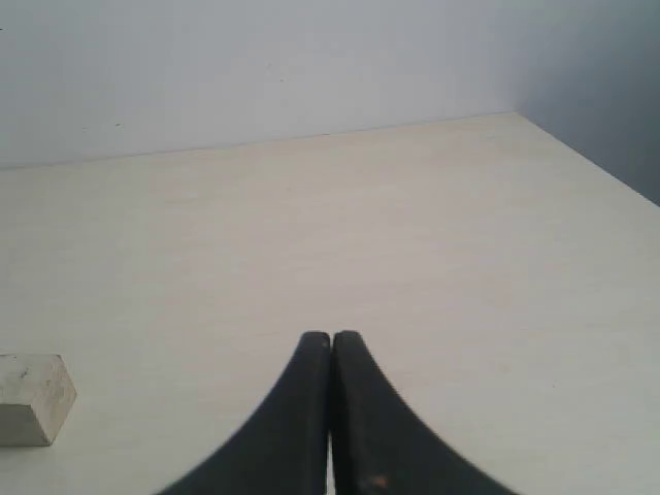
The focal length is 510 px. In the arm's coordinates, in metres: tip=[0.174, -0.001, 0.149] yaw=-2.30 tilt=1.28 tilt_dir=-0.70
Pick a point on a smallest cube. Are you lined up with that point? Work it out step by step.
Smallest cube: at (33, 398)
Spot straight below the gripper: below the image
Offset right in the image ≈ -0.174 m
Offset up in the image ≈ 0.098 m
Image right, in the arm's axes = (cos(yaw), sin(yaw)) = (cos(-2.30), sin(-2.30)) = (-0.666, -0.746)
Image up, in the arm's axes = (-sin(yaw), cos(yaw)) = (0.746, -0.666)
Move = offset right * image right + offset up * image up = -0.174 * (-0.666, -0.746) + 0.098 * (0.746, -0.666) = (0.189, 0.065) m
New position = tip + move = (0.174, -0.001) + (0.189, 0.065) = (0.363, 0.064) m
Length of the move = sqrt(0.189^2 + 0.065^2) = 0.200 m
Lined up (within 0.02 m)? 0.200 >= 0.02, so no
